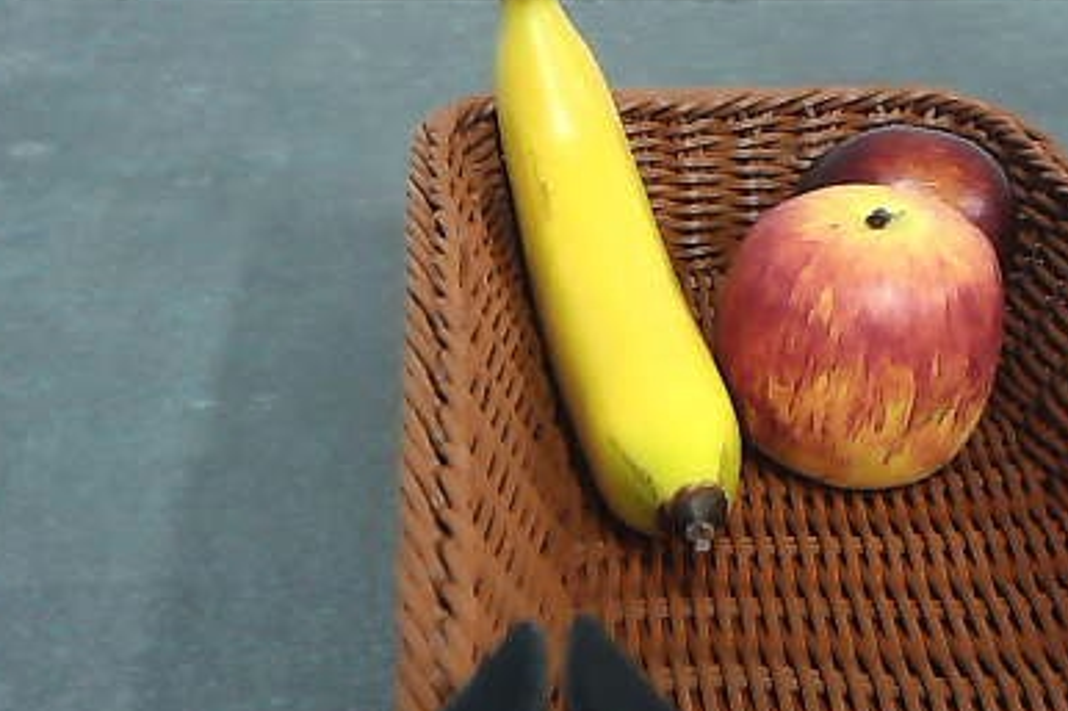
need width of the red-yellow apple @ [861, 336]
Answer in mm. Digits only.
68
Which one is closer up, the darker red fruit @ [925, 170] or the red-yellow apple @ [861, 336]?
red-yellow apple
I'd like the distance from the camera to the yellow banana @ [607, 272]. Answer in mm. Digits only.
328
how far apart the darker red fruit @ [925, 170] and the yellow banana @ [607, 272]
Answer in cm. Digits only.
9.8
